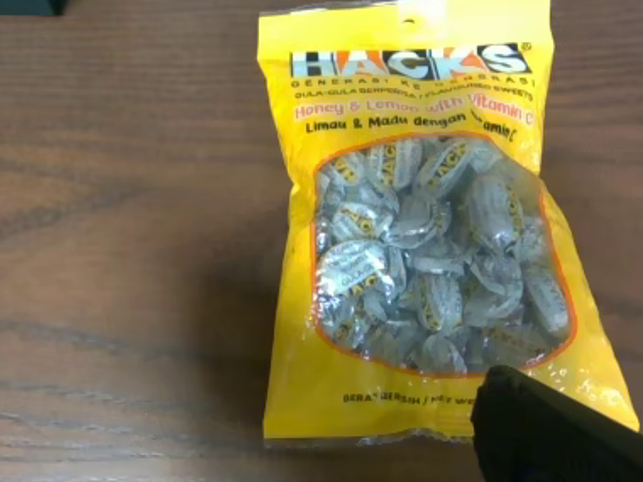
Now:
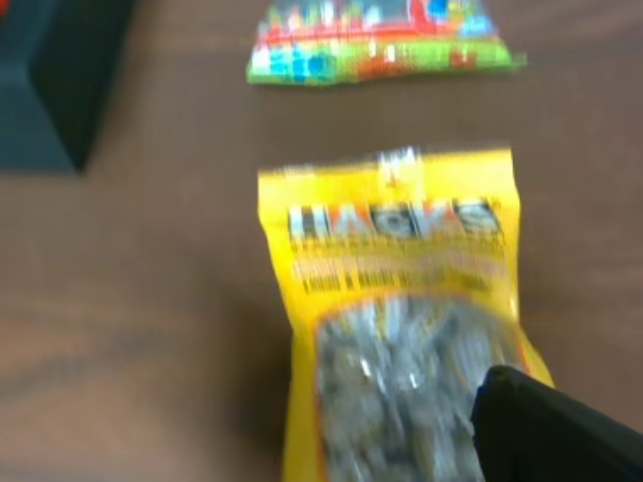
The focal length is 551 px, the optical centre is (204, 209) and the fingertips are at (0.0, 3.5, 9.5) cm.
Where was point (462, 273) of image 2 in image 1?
[484, 117]
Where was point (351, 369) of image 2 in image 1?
[353, 217]
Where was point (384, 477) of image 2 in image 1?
[384, 329]
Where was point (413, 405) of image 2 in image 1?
[419, 252]
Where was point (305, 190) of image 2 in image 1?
[311, 26]
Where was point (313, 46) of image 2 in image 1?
out of view
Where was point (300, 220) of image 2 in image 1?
[304, 60]
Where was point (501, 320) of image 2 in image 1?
[523, 168]
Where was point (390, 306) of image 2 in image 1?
[401, 151]
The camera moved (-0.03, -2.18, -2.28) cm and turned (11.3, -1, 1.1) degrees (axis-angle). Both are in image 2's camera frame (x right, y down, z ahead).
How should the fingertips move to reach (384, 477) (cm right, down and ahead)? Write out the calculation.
Match in image 1: (384, 329)
Lens distortion: small, but the parallax is too slight for a reliable depth
Estimated depth ≈ 18.9 cm
Right of the camera = (x − centre x) × depth ÷ focal length = (384 − 204) × 18.9 ÷ 551 = 6.2 cm
Down from the camera = (y − centre y) × depth ÷ focal length = (477 − 209) × 18.9 ÷ 551 = 9.2 cm
From the fingertips = (right, down, depth) − fingertips = (6.2, 9.2, 18.9) − (0.0, 3.5, 9.5) = (6.2, 5.7, 9.4) cm
Is that point where the fingertips would close? no
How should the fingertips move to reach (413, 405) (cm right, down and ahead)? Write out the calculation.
Match in image 1: (419, 252)
Lens distortion: small
Without the rotation = (419, 252) rotated by (-11.3, 1, -1.1) degrees = (440, 361)
Shift in y = 361 − 405 = -44 px
Pixels from centre = 361 − 209 = 152 px
Depth = (focal length × move down − pixels from centre × move ahead) ÷ shift = (551 × (-2.18) − 152 × (-2.28)) ÷ (-44) = (-1201.18 − (-346.56)) ÷ (-44) = -854.62 ÷ (-44) = 19.4 cm
Right of the camera = (x − centre x) × depth ÷ focal length = (413 − 204) × 19.4 ÷ 551 = 7.4 cm
Down from the camera = (y − centre y) × depth ÷ focal length = (405 − 209) × 19.4 ÷ 551 = 6.9 cm
From the fingertips = (right, down, depth) − fingertips = (7.4, 6.9, 19.4) − (0.0, 3.5, 9.5) = (7.4, 3.4, 9.9) cm
Is that point where the fingertips would close? no
